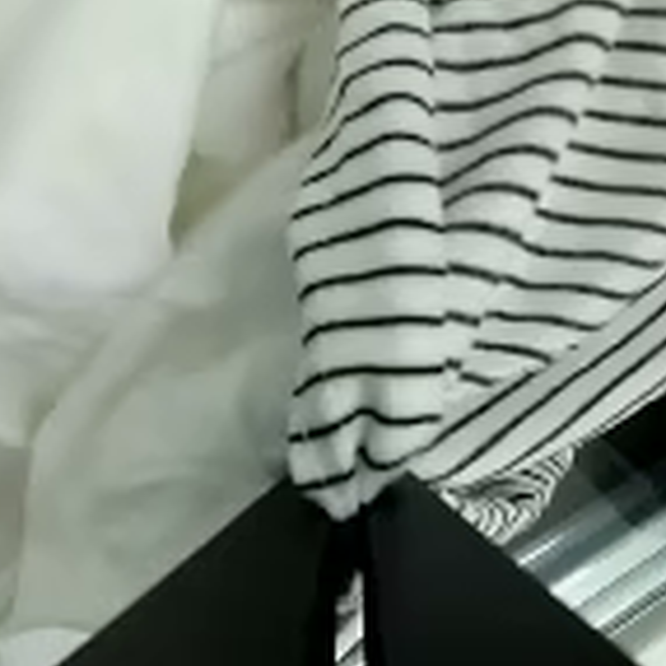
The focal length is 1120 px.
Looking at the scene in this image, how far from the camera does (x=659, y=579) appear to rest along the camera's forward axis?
0.393 meters

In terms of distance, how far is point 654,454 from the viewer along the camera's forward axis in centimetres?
37.6

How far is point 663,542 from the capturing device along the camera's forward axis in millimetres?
389

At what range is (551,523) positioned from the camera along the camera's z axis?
36.1cm

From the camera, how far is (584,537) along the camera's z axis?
0.369 metres
